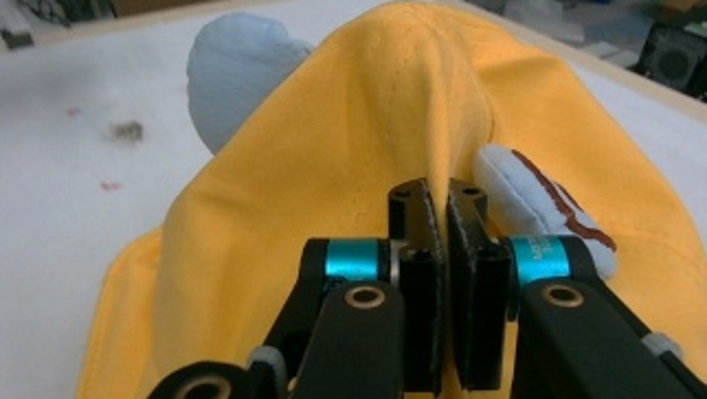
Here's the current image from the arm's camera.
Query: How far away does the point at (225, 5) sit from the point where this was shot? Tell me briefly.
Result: Maybe 50.4 centimetres.
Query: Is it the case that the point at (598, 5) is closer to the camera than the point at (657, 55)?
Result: no
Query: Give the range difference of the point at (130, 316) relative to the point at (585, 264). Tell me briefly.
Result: Something like 11.9 centimetres.
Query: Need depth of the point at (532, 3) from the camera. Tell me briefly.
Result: Maybe 246.1 centimetres.
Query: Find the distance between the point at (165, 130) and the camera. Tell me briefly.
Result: Approximately 31.7 centimetres.
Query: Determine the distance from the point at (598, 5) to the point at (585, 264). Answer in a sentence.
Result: That's roughly 288.1 centimetres.
